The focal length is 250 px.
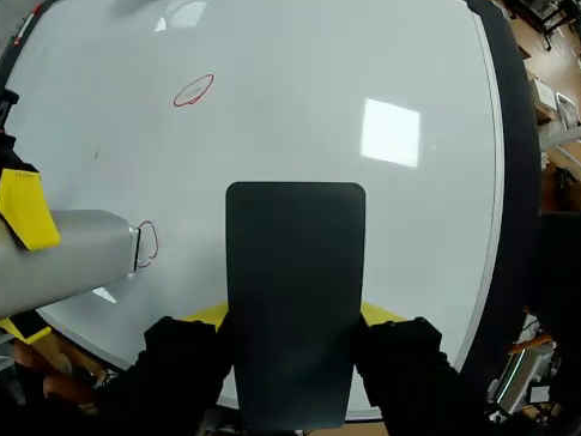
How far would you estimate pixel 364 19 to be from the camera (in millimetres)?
209

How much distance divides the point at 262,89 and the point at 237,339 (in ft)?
0.670

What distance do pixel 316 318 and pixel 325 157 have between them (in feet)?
0.497

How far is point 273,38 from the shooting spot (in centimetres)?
20.8

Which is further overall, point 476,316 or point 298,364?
point 476,316

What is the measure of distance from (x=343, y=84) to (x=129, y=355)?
0.364 meters

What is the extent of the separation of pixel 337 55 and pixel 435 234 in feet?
0.649

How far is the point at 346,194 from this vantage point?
3.51 inches

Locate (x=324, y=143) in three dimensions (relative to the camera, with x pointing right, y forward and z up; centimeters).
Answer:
(2.9, 21.0, 6.4)

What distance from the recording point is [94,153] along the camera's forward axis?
0.684 ft

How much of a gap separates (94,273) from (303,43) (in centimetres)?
26.5

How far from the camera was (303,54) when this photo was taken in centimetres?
20.8

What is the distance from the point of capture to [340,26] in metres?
0.208

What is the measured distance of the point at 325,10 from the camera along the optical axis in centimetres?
20.8

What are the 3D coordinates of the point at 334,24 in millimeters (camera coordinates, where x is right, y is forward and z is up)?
(48, 208, 206)

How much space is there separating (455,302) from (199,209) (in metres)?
0.271

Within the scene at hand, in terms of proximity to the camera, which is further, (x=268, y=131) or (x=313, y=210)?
(x=268, y=131)

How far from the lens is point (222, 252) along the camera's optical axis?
0.211m

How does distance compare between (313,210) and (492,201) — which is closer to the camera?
(313,210)

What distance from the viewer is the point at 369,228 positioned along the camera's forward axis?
0.693 feet

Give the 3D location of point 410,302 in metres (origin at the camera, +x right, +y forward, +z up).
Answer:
(0.114, 0.213, -0.081)
